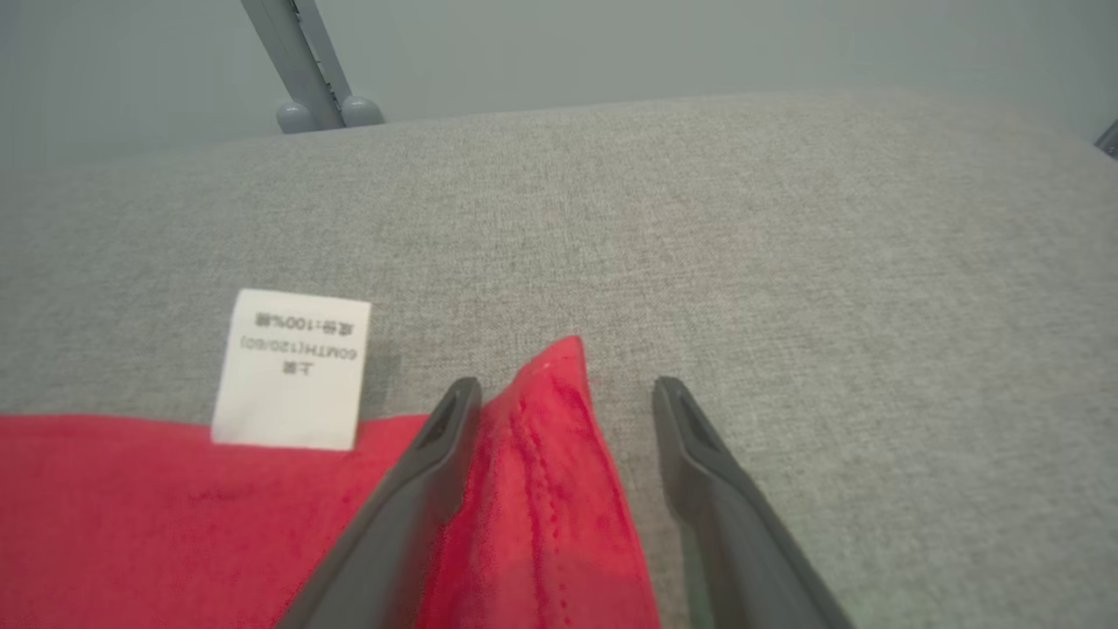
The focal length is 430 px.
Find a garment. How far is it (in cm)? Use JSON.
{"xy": [169, 529], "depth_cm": 8.1}
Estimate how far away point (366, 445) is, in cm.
9.2
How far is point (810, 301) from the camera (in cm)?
11.4
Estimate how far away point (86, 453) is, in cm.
9.0
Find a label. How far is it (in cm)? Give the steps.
Pixel: (289, 394)
Edge pixels: (282, 446), (299, 294)
Size in the image = sqrt((299 - 282)^2 + (446 - 294)^2) = 153 px
True size ≈ 3.2 cm
Depth = focal length * true size / size in the image = 430 * 3.2 / 153 = 9.0 cm
